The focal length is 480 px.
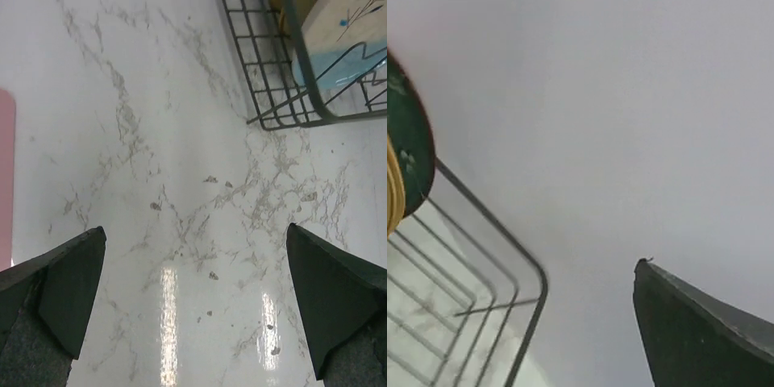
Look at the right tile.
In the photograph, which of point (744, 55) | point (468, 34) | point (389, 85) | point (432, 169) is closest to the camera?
point (389, 85)

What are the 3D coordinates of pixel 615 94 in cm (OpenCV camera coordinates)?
(2.7, -8.0, 39.4)

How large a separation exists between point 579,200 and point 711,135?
13.3 cm

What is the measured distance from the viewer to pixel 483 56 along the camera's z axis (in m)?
0.43

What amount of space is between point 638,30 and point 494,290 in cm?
33.4

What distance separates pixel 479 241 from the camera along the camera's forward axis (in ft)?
1.74

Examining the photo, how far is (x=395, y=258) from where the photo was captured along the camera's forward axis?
46.3 centimetres

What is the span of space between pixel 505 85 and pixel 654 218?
0.18 meters

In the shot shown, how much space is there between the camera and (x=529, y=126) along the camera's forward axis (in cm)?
44.0

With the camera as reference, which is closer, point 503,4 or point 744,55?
point 744,55

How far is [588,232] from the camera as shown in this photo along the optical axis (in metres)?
0.46

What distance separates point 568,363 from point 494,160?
255 millimetres

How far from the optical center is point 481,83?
44.4 cm

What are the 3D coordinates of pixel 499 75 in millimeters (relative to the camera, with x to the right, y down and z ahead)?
(-74, -108, 432)

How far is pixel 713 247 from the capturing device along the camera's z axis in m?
0.41

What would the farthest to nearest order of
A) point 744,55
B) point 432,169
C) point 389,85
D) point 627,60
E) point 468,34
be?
point 468,34
point 627,60
point 744,55
point 432,169
point 389,85

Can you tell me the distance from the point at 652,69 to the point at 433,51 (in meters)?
0.21

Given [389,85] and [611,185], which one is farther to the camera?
[611,185]

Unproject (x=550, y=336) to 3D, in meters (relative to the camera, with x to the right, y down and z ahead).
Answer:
(-0.035, 0.165, 0.547)

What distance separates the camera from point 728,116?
1.199ft

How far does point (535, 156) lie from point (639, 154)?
0.10 metres

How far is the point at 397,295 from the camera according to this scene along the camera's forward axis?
0.45 metres

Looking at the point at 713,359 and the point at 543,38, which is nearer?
the point at 713,359
